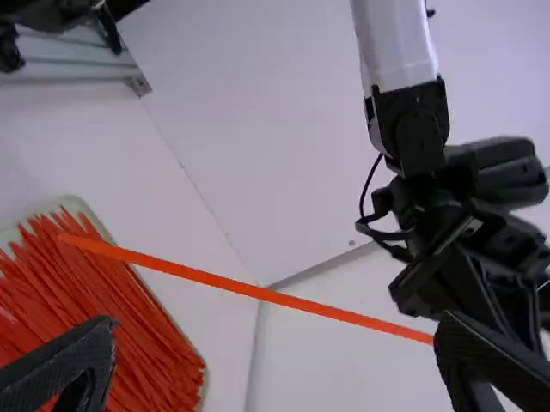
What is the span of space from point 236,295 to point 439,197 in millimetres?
647

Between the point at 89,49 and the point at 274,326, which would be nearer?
the point at 89,49

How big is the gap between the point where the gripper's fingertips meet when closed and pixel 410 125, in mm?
235

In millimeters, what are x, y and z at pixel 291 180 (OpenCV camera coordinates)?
(41, -76, 882)

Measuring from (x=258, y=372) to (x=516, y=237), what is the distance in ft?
2.16

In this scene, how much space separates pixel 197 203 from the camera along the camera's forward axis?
2.809 ft

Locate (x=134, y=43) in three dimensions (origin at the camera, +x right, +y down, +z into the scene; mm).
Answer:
(-325, -383, 767)

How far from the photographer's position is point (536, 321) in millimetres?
206

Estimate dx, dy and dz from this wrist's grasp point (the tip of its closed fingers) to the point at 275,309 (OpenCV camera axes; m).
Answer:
(-0.003, 0.237, 0.827)

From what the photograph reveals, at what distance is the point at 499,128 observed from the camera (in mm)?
816

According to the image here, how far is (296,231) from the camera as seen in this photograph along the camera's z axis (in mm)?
935

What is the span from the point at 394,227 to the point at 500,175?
64.1cm

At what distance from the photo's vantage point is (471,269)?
216 mm

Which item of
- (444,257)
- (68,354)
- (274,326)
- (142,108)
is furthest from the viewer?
(274,326)

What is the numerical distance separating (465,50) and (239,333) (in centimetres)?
82.3

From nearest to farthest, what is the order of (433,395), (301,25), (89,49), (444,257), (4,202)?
(444,257) → (4,202) → (433,395) → (89,49) → (301,25)

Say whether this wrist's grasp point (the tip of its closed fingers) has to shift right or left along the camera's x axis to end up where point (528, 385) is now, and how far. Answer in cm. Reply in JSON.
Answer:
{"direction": "right", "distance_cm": 4.6}

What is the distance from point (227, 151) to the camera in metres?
0.86

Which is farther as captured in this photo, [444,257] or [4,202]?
[4,202]

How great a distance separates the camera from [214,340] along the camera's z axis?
65.7 centimetres

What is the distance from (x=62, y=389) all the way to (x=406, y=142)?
27.5 centimetres

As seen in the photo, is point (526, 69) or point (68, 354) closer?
point (68, 354)

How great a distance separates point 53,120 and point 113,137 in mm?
132

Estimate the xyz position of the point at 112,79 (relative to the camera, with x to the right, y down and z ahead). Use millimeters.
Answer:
(-334, -266, 681)

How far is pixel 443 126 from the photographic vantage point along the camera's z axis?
277mm

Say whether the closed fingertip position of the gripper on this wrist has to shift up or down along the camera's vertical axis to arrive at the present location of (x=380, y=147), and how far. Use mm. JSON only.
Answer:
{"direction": "up", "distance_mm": 90}

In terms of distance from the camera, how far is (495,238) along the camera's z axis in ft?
0.77
